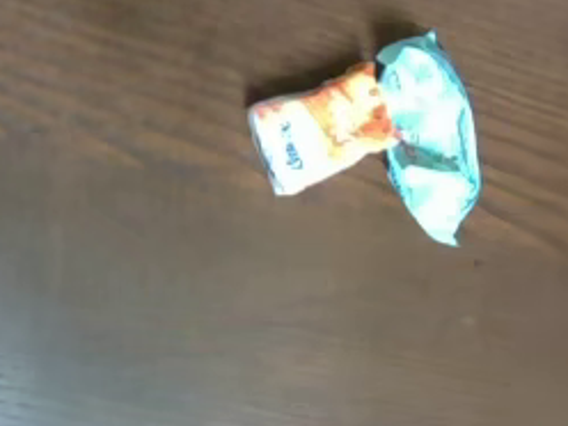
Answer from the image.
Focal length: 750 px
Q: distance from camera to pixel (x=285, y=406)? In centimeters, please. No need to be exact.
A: 43 centimeters
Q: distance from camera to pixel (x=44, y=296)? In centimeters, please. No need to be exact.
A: 39 centimeters
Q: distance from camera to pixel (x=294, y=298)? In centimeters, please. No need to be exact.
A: 44 centimeters
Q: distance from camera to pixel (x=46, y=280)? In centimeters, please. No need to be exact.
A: 39 centimeters
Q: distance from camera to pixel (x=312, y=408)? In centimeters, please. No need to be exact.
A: 44 centimeters
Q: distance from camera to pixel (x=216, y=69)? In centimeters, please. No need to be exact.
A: 43 centimeters
